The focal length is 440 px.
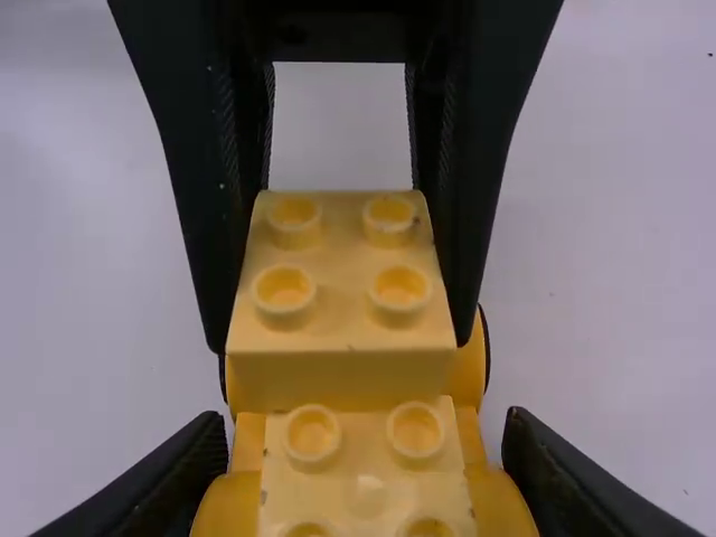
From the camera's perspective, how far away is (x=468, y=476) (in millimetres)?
74

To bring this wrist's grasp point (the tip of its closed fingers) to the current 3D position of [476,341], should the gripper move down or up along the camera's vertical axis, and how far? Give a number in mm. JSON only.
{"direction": "up", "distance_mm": 21}

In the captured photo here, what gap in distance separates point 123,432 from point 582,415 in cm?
11.7

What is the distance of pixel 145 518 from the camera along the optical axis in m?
0.062

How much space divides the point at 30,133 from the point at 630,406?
0.842 ft

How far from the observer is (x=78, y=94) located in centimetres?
22.2

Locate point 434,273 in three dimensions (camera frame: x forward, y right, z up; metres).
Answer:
(0.074, 0.013, 0.000)

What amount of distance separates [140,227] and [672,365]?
0.177 meters

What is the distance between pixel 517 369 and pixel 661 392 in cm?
3.9

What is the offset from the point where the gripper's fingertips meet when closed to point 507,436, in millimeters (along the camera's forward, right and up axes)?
(-4, 30, 1)

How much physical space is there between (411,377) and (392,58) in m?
0.088

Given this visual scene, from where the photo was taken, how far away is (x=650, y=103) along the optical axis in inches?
8.80

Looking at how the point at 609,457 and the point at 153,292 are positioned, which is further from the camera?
the point at 153,292

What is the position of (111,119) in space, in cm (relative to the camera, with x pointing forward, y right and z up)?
(20.7, -11.8, 7.4)

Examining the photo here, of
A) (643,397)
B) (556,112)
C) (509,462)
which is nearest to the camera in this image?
(509,462)

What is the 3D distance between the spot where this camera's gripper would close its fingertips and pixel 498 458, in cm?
3.7

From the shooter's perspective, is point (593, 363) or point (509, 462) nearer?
point (509, 462)

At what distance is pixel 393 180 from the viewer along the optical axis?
0.177 meters

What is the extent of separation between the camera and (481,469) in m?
0.076

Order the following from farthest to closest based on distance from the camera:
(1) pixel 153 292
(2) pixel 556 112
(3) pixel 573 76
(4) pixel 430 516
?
(3) pixel 573 76 > (2) pixel 556 112 > (1) pixel 153 292 > (4) pixel 430 516

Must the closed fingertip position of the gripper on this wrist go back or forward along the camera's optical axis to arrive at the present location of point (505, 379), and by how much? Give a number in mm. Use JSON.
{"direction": "forward", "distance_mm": 25}

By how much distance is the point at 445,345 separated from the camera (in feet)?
0.215

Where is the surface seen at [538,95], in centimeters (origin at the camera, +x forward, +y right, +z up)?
(22.7, 9.3, 9.3)

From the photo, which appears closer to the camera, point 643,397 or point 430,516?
point 430,516

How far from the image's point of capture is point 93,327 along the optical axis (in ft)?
0.425

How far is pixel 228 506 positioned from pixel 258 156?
0.225 feet

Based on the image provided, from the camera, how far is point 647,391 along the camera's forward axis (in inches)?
4.66
